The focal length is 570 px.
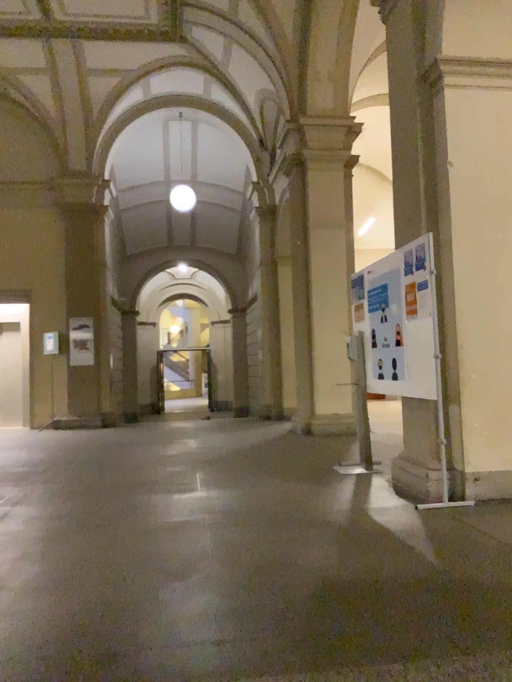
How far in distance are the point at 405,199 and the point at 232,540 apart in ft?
9.60

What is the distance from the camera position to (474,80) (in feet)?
13.9

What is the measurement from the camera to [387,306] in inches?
189

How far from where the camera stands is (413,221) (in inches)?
174

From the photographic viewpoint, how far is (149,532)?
11.3 feet

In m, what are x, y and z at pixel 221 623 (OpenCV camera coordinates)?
(-0.13, 1.12, 2.20)

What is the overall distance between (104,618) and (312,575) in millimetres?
954

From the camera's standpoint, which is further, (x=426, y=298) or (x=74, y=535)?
(x=426, y=298)

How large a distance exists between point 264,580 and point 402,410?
2.19 meters

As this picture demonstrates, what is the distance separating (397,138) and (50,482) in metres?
4.15

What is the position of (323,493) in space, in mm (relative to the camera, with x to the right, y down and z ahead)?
(514, 1209, 4320)

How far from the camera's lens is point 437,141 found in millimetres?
4262

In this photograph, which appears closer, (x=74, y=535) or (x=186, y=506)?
(x=74, y=535)

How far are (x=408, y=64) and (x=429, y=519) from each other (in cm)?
345

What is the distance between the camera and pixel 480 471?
13.1ft

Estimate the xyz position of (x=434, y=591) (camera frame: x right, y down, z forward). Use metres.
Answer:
(0.77, 1.11, 2.45)

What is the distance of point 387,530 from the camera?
132 inches

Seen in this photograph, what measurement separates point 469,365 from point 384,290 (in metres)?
1.06

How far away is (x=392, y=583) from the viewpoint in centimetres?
255

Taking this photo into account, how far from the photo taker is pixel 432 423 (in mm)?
4207

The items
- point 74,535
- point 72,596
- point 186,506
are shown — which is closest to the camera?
point 72,596

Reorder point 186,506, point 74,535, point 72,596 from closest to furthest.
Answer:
point 72,596 < point 74,535 < point 186,506
